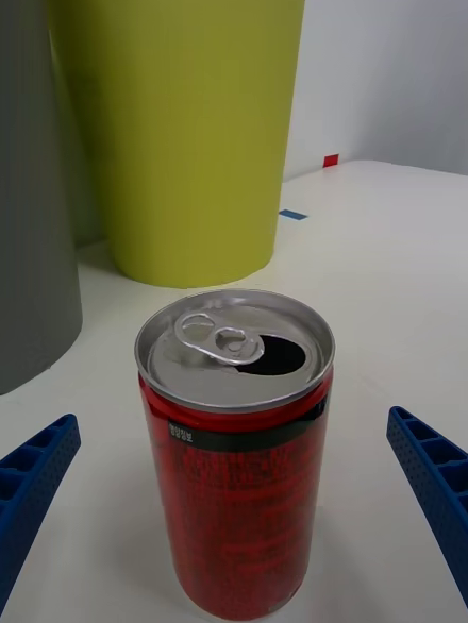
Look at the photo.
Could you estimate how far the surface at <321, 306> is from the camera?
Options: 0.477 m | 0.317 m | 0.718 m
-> 0.317 m
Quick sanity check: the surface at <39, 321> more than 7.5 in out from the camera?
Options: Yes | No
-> Yes
